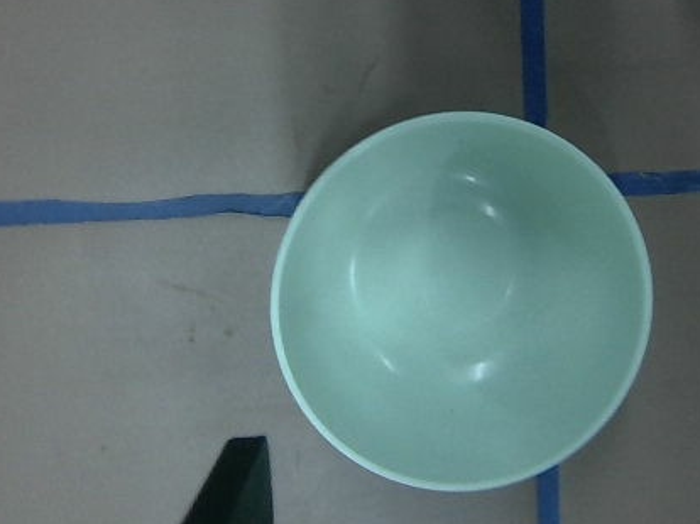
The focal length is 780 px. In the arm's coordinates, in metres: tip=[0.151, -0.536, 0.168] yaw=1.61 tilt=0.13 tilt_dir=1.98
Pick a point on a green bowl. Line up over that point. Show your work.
Green bowl: at (460, 293)
Going straight down, the gripper lands at: (430, 284)
Error right in the image ~ 0.013 m
Error up in the image ~ -0.005 m
Image right, in the arm's axes = (cos(yaw), sin(yaw)) = (cos(1.61), sin(1.61)) = (-0.039, 0.999)
Image up, in the arm's axes = (-sin(yaw), cos(yaw)) = (-0.999, -0.039)
Move = error right * image right + error up * image up = 0.013 * (-0.039, 0.999) + (-0.005) * (-0.999, -0.039) = (0.004, 0.013) m
Goal = tip + move = (0.151, -0.536) + (0.004, 0.013) = (0.155, -0.523) m
Distance to move = sqrt(0.004**2 + 0.013**2) = 0.014 m
Lined up before moving (within 0.02 m)? 0.014 < 0.02, so yes
